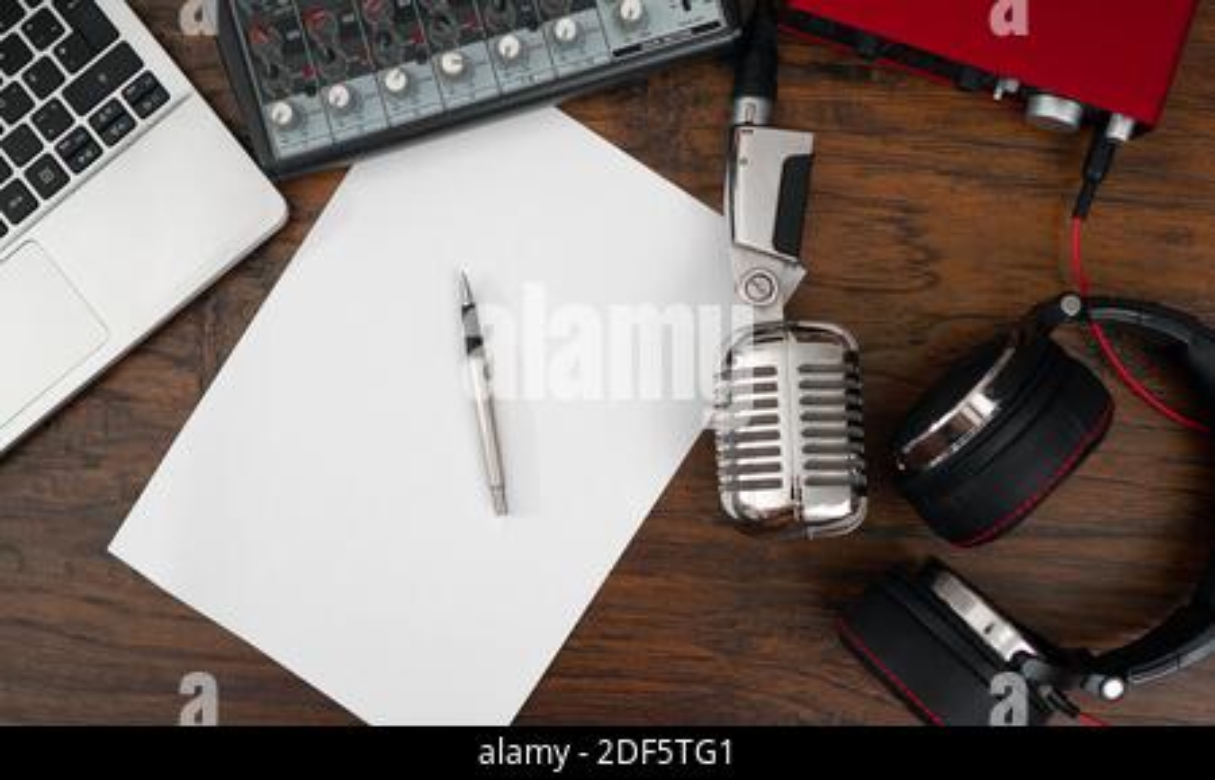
Q1. The blank white paper sheet near (392,422) width?
Options: 21.3 cm | 31.5 cm
A1. 21.3 cm

Q2. Could a parallel gripper set to 3 cm close around the headphone ear cup near (1016,452)?
Options: Yes | No
A2. No

Q3. For a two-finger grasp, how wide is the silver ballpoint pen near (481,395)? (in cm)
A3. 0.9 cm.

Q4. how wide would u say the microphone grille near (792,430) is
Options: 4.0 cm | 6.6 cm | 10.7 cm
A4. 6.6 cm

Q5. Judging true size rather than image size, which is larger, the microphone grille near (792,430) or the silver ballpoint pen near (481,395)?
Options: the microphone grille | the silver ballpoint pen
A5. the silver ballpoint pen

Q6. Which of these two is the bigger thing: the blank white paper sheet near (392,422), the headphone ear cup near (1016,452)?
Options: the blank white paper sheet | the headphone ear cup
A6. the blank white paper sheet

